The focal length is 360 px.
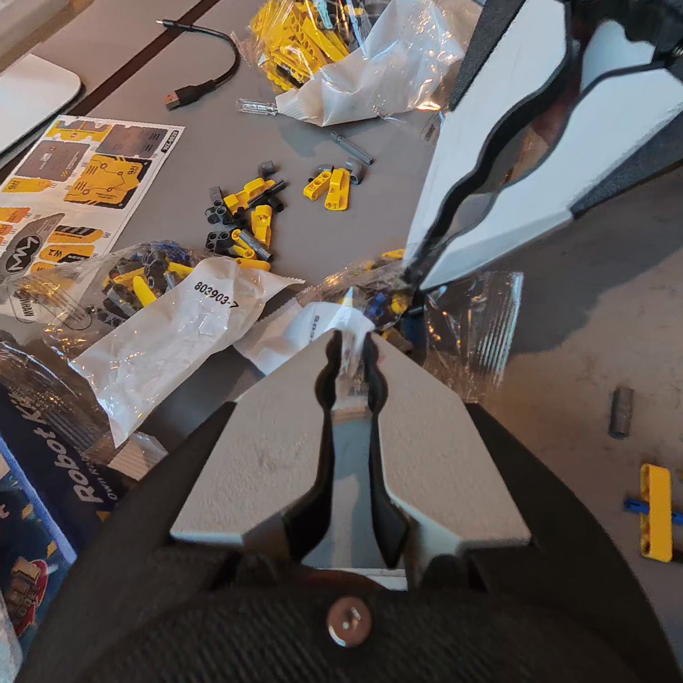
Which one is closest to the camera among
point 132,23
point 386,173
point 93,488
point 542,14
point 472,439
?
point 472,439

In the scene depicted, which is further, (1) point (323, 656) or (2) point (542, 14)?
(2) point (542, 14)

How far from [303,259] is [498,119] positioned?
13.5 centimetres

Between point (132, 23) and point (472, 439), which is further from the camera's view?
point (132, 23)

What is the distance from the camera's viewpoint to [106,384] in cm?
16.3

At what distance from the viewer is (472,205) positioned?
0.794ft

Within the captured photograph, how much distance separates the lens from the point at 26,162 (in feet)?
1.056

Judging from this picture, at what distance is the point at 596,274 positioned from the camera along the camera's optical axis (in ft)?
0.688

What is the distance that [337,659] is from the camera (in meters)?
0.043

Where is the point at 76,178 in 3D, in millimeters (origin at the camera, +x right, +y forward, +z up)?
(-209, 306, 126)

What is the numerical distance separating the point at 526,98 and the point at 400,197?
0.125 m

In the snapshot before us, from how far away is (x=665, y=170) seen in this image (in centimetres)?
11.7

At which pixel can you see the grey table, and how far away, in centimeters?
[576, 263], 21.5 centimeters

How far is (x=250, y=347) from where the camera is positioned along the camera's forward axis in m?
0.207

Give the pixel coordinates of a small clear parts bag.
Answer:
(459,324)

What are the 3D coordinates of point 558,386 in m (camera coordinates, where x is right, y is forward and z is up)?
(0.113, 0.183, -0.025)

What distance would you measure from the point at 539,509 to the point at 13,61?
0.415 m

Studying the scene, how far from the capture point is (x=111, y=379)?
164 mm

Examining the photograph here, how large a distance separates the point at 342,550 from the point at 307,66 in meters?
0.326
